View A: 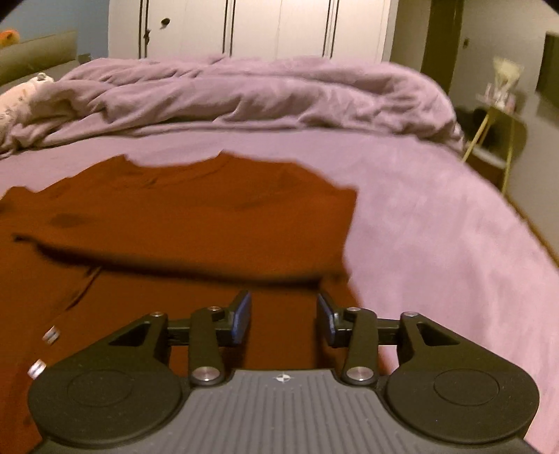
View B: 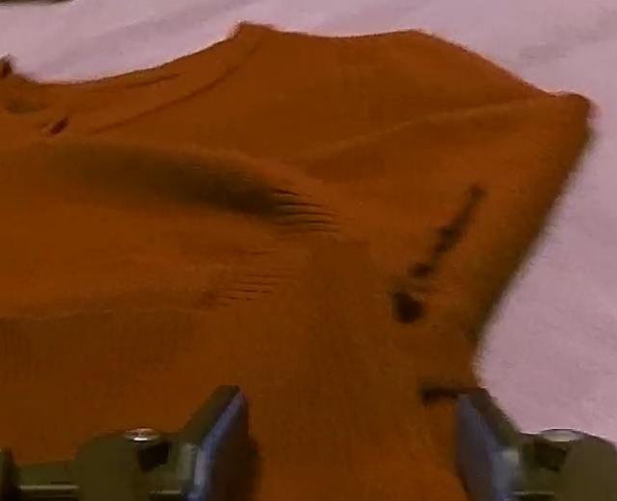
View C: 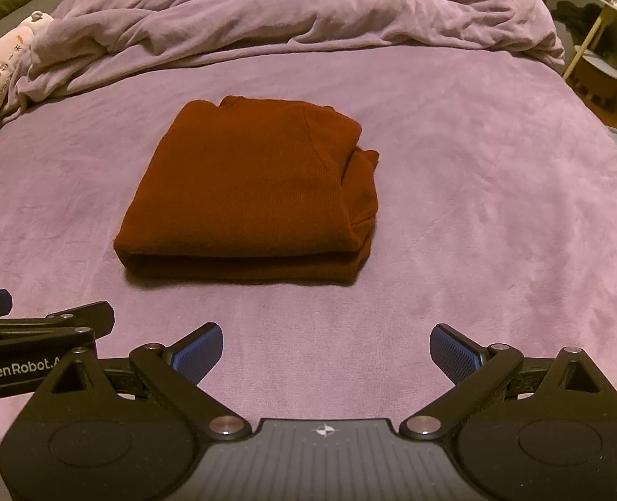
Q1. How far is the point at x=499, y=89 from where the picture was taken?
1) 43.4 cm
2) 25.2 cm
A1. 1

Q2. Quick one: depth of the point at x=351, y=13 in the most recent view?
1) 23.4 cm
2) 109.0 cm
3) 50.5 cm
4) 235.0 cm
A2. 3

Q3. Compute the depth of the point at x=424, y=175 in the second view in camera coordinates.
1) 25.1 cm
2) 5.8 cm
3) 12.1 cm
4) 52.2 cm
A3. 1

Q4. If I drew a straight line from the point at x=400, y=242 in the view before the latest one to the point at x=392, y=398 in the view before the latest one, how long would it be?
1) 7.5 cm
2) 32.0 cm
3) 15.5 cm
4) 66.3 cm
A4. 1

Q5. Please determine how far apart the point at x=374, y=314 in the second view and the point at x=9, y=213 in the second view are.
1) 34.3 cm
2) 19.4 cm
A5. 2

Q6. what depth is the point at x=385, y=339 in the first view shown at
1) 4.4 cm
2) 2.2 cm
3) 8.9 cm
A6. 3

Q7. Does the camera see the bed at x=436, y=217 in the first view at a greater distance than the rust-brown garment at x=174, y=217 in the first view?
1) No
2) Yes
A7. 2

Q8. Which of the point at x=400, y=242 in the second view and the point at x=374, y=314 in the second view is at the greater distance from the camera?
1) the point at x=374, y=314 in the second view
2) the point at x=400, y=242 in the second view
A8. 2

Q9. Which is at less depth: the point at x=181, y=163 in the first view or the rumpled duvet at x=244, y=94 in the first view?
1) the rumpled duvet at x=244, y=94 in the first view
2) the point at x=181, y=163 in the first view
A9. 2

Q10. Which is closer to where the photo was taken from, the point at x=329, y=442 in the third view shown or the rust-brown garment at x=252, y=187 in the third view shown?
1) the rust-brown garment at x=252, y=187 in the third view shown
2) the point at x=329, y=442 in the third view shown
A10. 2

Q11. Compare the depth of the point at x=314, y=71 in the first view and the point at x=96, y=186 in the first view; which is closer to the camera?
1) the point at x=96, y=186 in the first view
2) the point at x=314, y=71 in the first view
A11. 1

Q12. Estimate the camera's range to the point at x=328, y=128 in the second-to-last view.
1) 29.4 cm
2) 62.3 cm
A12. 1

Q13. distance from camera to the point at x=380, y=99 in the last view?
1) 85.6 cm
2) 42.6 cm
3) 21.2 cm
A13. 2

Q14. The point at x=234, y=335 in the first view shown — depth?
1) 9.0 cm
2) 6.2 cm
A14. 1

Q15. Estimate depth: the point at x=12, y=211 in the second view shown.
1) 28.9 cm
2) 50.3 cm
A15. 1

